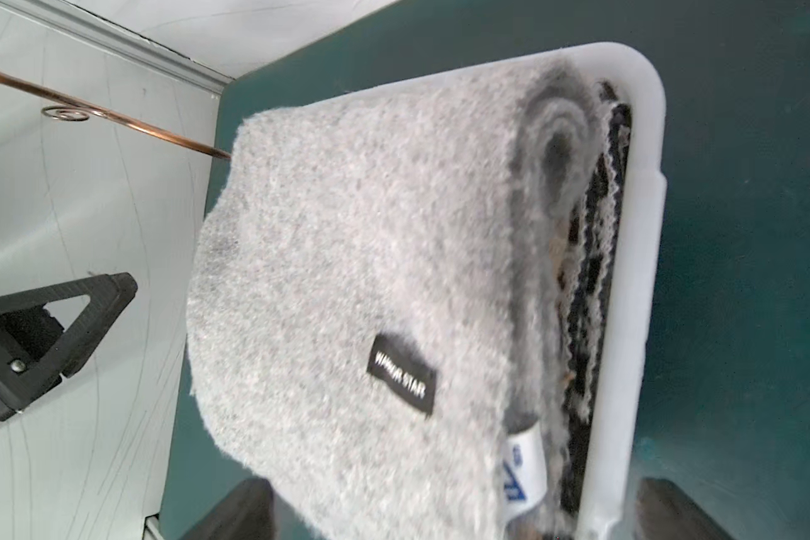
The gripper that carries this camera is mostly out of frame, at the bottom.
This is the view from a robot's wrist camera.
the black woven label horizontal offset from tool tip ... 1.7 cm to the left
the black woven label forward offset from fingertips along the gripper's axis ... 7.3 cm
